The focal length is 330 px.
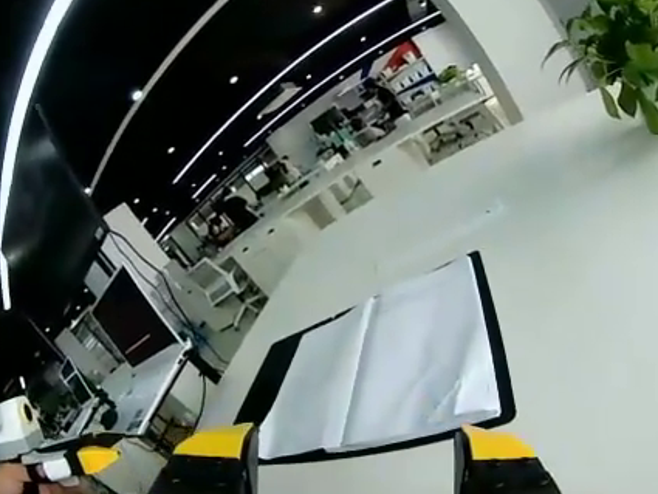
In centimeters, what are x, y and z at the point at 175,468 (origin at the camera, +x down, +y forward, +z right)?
(5.8, 6.7, -4.4)

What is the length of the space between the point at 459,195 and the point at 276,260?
2414 millimetres

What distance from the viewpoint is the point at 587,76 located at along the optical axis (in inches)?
86.19

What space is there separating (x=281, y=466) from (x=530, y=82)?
9.874ft

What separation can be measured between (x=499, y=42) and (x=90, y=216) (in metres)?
2.89

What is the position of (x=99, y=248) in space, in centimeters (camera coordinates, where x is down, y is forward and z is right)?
(-1.3, 53.5, -45.6)

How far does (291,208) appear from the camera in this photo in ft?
9.69

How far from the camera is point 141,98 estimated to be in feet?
8.61

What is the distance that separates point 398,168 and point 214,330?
9.167ft

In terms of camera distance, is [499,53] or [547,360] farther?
[499,53]

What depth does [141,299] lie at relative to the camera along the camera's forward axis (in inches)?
25.70

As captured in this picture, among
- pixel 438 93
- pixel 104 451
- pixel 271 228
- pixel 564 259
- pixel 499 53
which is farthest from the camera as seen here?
pixel 438 93

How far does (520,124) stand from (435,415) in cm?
103.6

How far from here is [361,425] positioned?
1.092 feet

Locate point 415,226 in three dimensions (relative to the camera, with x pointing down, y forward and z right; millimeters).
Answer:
(-50, 756, 204)

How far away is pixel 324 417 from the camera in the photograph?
387 millimetres

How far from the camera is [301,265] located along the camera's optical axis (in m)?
1.12

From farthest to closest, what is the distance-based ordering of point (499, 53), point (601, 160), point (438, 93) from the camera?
1. point (438, 93)
2. point (499, 53)
3. point (601, 160)

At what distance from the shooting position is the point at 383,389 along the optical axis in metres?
0.36

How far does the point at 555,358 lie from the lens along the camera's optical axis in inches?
9.72

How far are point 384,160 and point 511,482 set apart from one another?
255.5cm

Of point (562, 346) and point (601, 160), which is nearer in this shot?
point (562, 346)

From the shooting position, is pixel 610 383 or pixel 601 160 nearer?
pixel 610 383
